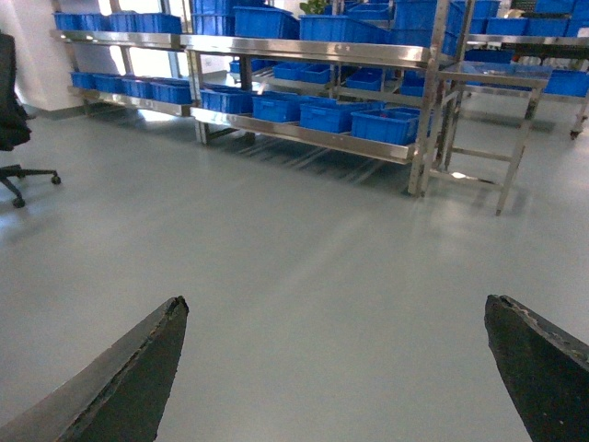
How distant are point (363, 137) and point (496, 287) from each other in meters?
1.172

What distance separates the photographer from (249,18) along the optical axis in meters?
2.330

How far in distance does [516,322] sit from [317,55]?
2391mm

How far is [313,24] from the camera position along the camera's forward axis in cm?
223.5

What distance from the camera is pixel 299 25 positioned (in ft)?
8.090

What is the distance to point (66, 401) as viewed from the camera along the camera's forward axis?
6.3 centimetres

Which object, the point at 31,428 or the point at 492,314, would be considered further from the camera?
the point at 492,314

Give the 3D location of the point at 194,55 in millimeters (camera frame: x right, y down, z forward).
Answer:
(-830, -1355, 2875)

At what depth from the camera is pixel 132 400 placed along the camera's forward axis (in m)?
0.072

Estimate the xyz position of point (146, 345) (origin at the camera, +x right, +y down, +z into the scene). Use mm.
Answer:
(-32, 25, 77)

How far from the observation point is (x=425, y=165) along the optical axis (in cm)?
234.1

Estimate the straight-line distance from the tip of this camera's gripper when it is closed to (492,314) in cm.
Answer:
4.1

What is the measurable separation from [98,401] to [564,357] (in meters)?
0.089

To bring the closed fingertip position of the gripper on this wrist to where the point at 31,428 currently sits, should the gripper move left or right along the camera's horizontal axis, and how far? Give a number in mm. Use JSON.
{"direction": "left", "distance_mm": 51}

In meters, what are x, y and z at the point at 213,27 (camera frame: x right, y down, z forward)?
(-0.604, -1.403, 2.553)

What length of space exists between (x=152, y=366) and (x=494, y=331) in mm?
83

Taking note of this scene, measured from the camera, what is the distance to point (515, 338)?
8.5 cm

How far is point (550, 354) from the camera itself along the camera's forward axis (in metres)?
0.077

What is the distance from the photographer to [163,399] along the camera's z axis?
87 millimetres
